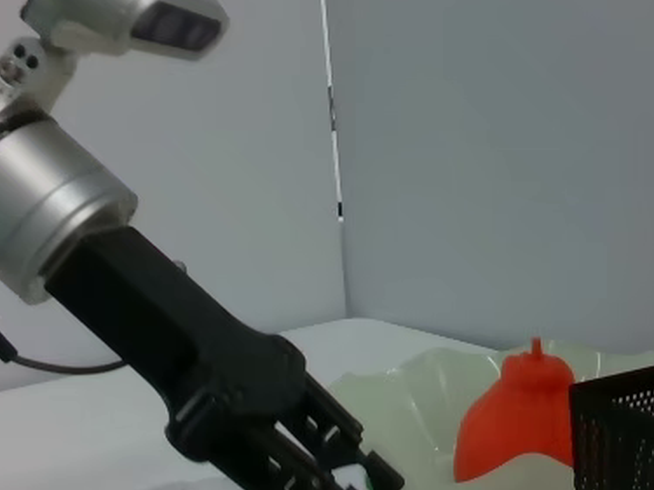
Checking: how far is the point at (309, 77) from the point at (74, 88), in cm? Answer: roughly 22.5 centimeters
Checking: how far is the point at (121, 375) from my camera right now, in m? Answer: Close to 0.891 meters.
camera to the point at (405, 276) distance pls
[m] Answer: About 0.972 meters.
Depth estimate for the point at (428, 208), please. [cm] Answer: Depth: 93.0 centimeters.
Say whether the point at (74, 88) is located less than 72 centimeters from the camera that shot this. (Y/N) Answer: N
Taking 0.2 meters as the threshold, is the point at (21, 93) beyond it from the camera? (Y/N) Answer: Y
